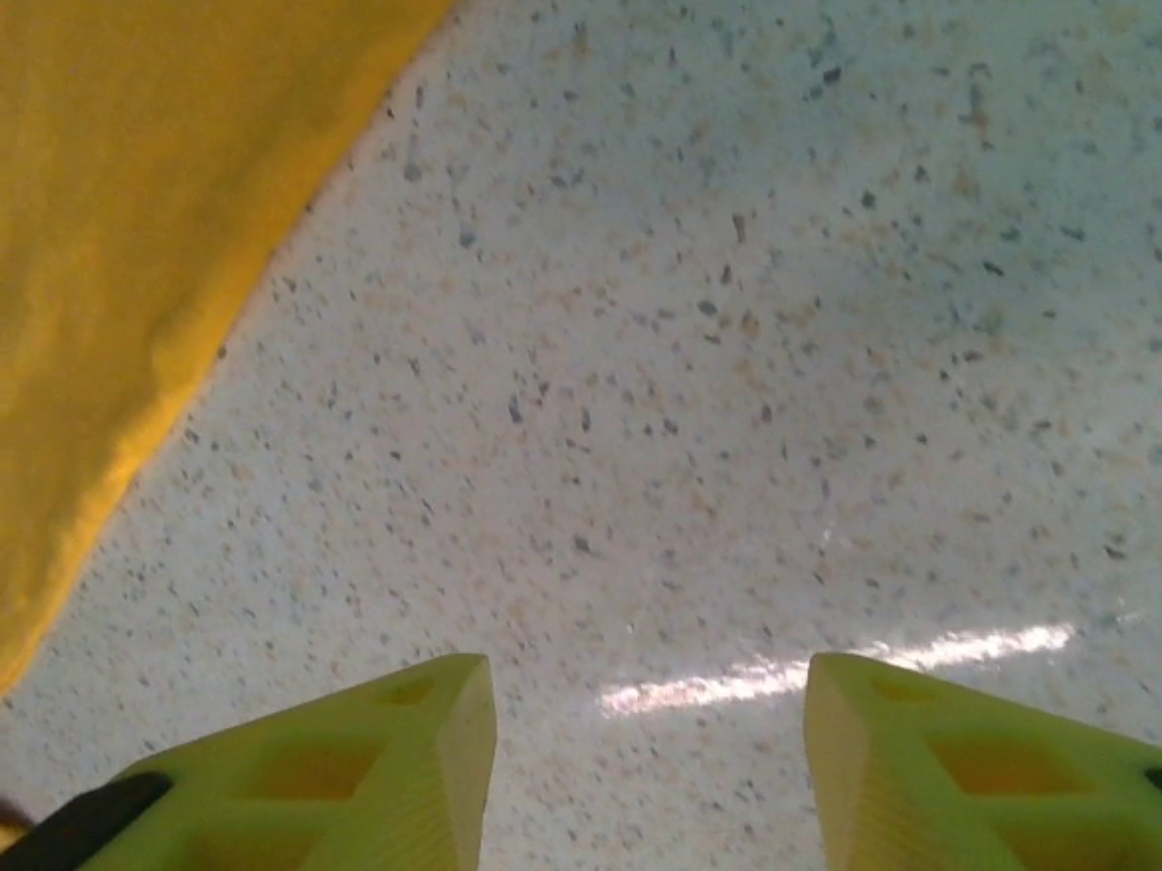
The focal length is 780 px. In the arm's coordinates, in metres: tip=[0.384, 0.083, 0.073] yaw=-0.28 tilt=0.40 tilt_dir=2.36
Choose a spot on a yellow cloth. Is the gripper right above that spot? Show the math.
Yellow cloth: at (194, 68)
Where the gripper would land: (757, 502)
Gap right in the image ≈ -0.123 m
Gap up in the image ≈ 0.085 m
Image right, in the arm's axes = (cos(yaw), sin(yaw)) = (cos(-0.28), sin(-0.28)) = (0.961, -0.276)
Image up, in the arm's axes = (-sin(yaw), cos(yaw)) = (0.276, 0.961)
Move = gap right × image right + gap up × image up = -0.123 × (0.961, -0.276) + 0.085 × (0.276, 0.961) = (-0.095, 0.116) m
New position = tip + move = (0.384, 0.083) + (-0.095, 0.116) = (0.289, 0.199) m
Distance to move = √((-0.095)² + 0.116²) = 0.150 m
Lined up (within 0.02 m)? 0.150 ≥ 0.02, so no
